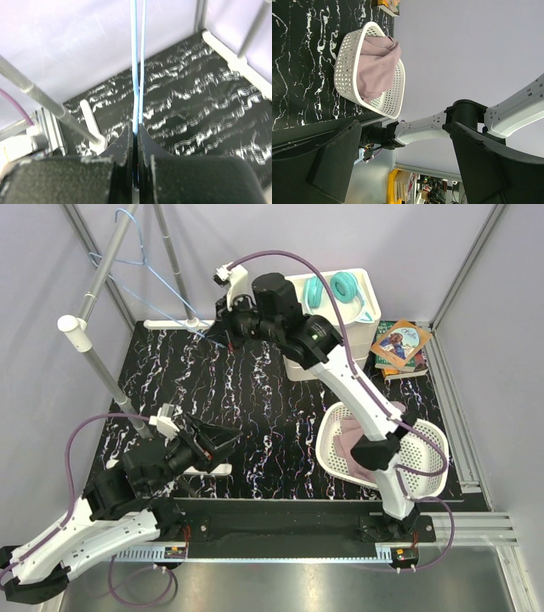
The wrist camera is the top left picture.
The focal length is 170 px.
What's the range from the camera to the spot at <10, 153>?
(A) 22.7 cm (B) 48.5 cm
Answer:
(A) 22.7 cm
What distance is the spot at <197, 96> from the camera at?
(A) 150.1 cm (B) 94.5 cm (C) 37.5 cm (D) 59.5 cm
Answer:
(D) 59.5 cm
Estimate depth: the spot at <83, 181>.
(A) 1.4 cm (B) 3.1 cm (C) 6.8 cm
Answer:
(B) 3.1 cm
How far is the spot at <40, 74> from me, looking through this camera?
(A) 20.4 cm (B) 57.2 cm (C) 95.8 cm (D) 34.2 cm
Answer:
(B) 57.2 cm
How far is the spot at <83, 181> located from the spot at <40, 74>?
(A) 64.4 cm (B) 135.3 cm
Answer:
(A) 64.4 cm
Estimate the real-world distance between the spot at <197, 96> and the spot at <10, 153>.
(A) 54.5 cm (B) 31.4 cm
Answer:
(A) 54.5 cm
